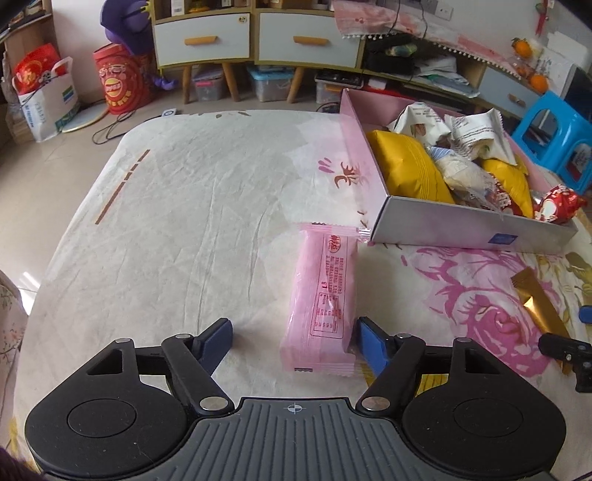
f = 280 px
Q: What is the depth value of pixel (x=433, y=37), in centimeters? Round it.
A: 68 cm
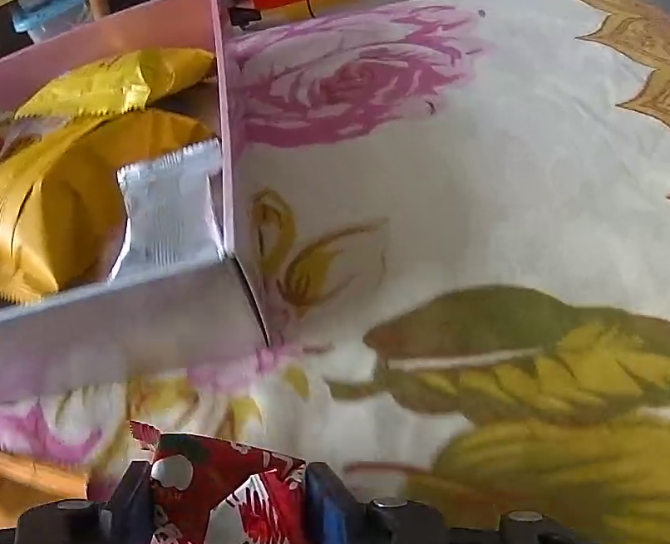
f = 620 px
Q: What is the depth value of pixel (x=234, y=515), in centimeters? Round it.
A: 12 cm
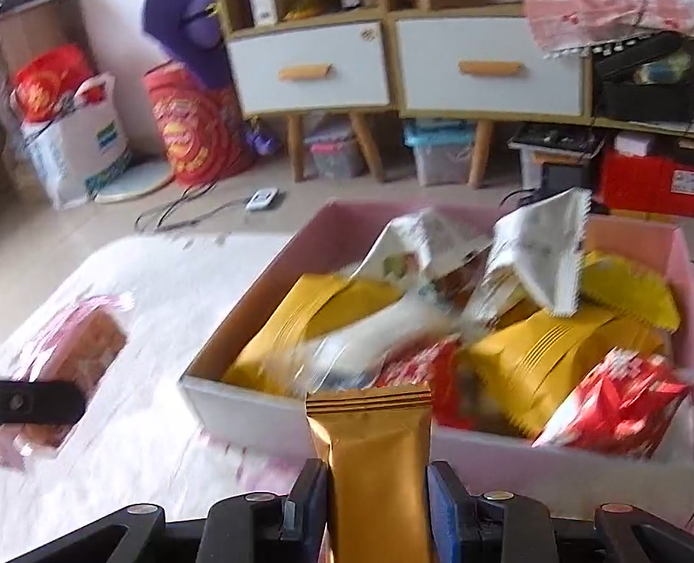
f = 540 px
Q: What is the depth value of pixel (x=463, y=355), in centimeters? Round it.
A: 25 cm
